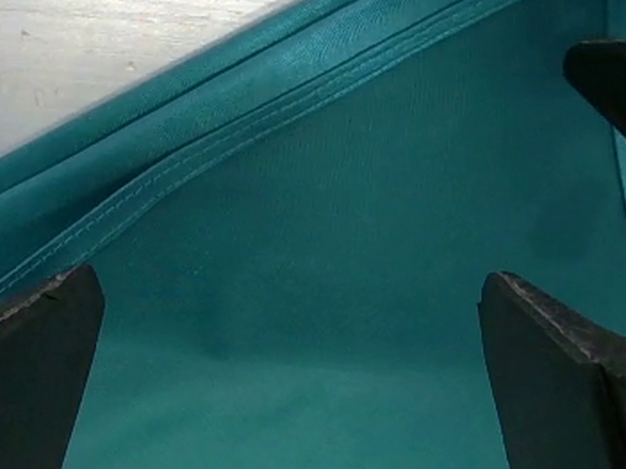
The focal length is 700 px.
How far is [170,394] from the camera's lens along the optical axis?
21.1cm

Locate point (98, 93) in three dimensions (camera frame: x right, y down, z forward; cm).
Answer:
(-5.3, -3.5, 17.0)

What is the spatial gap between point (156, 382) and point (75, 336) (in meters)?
0.072

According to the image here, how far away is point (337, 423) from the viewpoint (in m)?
0.243

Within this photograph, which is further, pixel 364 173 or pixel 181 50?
pixel 364 173

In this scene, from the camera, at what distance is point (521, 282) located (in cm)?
13.2

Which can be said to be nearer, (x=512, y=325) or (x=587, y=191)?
(x=512, y=325)

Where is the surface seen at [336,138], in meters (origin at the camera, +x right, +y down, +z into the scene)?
(0.007, -0.028, 0.201)

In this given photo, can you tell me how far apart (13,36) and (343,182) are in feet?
0.319

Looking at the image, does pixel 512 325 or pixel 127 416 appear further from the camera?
pixel 127 416

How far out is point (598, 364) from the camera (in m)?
0.092

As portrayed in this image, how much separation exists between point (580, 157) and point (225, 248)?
0.130 m

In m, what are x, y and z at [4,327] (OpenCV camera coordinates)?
(-0.048, 0.014, 0.108)

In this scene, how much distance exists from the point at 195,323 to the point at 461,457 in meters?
0.131

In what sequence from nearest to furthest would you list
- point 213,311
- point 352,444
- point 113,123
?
point 113,123 < point 213,311 < point 352,444

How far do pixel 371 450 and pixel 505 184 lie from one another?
106mm

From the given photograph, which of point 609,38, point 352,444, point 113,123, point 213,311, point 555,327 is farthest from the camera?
point 352,444

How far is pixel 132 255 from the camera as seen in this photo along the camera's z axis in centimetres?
18.9

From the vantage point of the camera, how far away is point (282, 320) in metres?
0.218

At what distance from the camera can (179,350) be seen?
206 mm

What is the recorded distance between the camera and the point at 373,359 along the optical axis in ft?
0.785

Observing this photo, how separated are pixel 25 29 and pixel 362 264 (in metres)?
0.118

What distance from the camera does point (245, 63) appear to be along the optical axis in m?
0.181
